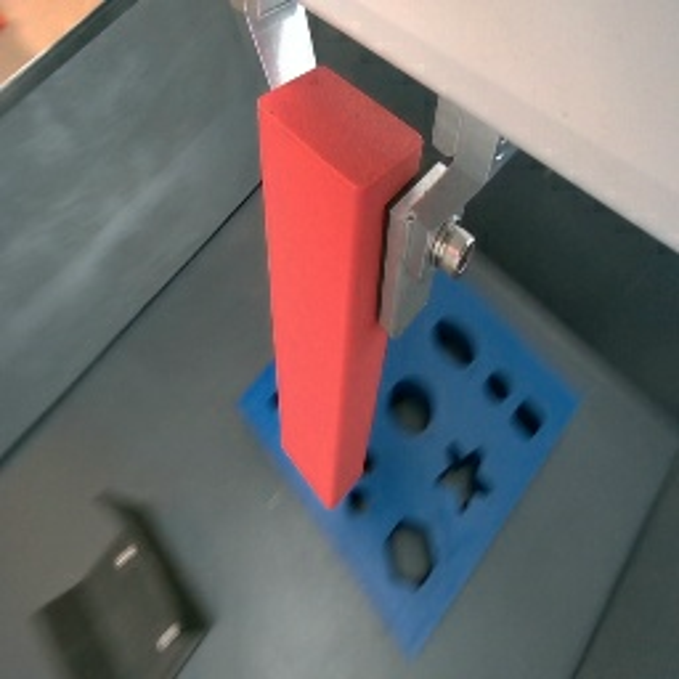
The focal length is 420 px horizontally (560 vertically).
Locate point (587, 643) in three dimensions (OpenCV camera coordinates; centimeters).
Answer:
(22.2, 19.8, 35.6)

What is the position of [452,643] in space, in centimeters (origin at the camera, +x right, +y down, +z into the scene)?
(10.7, 20.4, 36.6)

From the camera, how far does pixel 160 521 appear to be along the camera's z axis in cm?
42.8

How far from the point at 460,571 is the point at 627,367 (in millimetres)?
239

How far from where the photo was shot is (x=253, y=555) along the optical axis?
1.339ft

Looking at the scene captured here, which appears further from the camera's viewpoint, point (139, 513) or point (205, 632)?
point (139, 513)

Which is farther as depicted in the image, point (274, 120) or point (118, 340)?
point (118, 340)

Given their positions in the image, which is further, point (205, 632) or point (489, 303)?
point (489, 303)

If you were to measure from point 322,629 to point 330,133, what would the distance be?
36.3 cm

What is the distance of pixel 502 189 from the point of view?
432 millimetres

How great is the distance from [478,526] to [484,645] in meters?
0.09

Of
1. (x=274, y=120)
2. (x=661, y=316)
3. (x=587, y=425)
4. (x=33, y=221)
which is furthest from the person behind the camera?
(x=33, y=221)

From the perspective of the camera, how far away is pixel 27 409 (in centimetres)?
46.7

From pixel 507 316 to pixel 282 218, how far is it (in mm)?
390

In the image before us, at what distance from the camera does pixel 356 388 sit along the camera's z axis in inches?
6.56

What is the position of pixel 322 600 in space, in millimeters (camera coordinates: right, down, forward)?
(-9, 185, 388)

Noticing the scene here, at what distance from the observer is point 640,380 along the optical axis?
40.8cm

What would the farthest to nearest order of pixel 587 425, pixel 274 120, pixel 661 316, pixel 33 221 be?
1. pixel 33 221
2. pixel 587 425
3. pixel 661 316
4. pixel 274 120

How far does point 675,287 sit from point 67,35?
644 millimetres

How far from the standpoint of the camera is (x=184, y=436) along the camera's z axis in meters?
0.46

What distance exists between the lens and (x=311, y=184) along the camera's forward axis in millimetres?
115

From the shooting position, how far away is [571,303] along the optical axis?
1.404ft

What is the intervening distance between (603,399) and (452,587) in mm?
225
